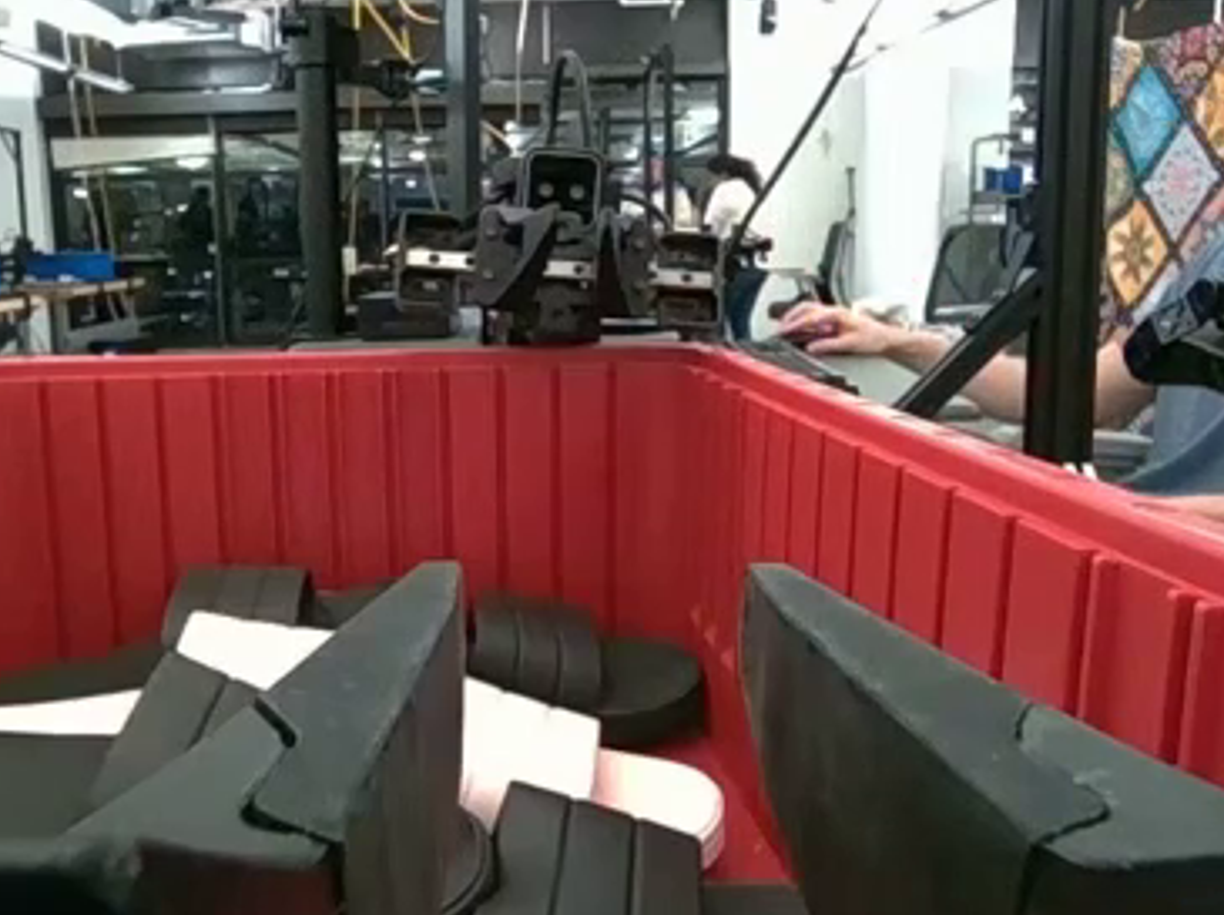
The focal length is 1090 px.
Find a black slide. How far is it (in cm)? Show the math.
Position in the image: (598, 873)
Edges: (501, 874), (699, 874)
Span in the image = 699 - 501 = 198 px
Physical span ~ 6.6 cm
Distance = focal length * physical span / span in the image = 1090 * 6.6 / 198 = 36.3 cm
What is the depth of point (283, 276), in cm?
601.1
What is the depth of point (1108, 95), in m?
0.706
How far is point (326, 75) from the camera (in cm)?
127.5
